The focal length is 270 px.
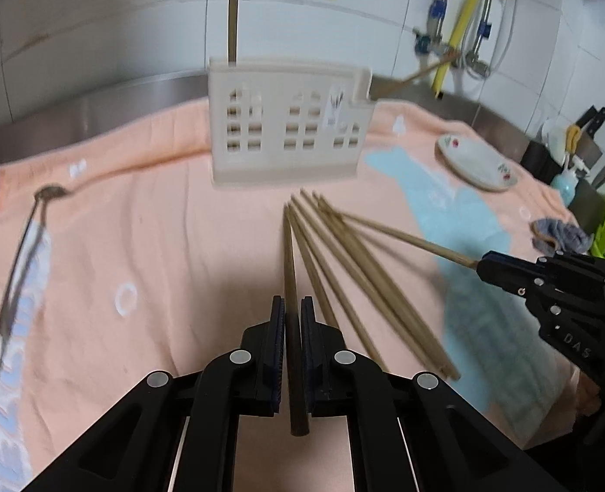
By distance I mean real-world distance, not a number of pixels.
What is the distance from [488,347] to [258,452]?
0.720 feet

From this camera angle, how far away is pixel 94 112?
243 mm

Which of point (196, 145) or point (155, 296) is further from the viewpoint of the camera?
point (196, 145)

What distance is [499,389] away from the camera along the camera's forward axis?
16.8 centimetres

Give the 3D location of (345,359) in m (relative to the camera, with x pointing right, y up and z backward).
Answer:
(0.013, -0.034, -0.075)

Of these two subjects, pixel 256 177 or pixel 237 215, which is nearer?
pixel 237 215

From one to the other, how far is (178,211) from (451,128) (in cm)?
54.8

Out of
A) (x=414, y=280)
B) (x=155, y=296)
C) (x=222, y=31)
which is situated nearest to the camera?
(x=155, y=296)

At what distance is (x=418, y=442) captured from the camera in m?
0.050

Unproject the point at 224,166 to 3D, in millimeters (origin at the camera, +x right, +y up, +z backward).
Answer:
(-86, 88, -281)

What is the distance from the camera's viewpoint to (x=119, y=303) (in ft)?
0.585

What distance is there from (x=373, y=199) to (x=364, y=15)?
31.0 cm

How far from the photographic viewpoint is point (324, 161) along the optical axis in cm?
31.3

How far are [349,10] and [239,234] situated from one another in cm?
38.0

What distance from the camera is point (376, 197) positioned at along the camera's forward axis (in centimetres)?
33.0

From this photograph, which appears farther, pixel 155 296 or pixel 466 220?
pixel 466 220

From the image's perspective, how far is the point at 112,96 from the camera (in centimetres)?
24.3

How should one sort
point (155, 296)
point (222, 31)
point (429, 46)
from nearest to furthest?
point (155, 296) < point (222, 31) < point (429, 46)

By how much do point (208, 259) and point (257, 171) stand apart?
0.406ft

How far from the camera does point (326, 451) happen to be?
13.6 cm

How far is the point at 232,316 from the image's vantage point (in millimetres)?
194

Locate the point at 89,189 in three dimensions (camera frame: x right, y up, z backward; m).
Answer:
(-0.265, 0.068, -0.250)

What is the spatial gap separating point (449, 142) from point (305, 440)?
0.562m
